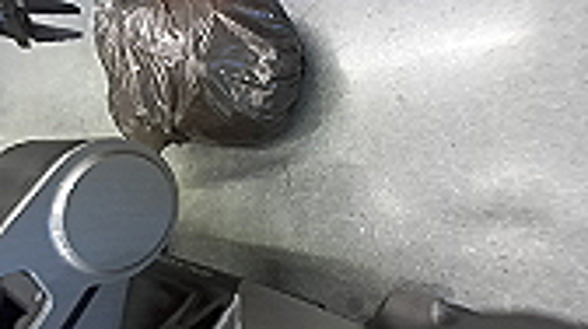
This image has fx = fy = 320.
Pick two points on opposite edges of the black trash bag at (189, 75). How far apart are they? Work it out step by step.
True span ≈ 28.7 cm
Edge pixels: (110, 75), (299, 75)
Apparent span = 299 - 110 = 189 px
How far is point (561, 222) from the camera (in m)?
0.343
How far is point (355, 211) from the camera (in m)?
0.467
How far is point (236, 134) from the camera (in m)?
0.484
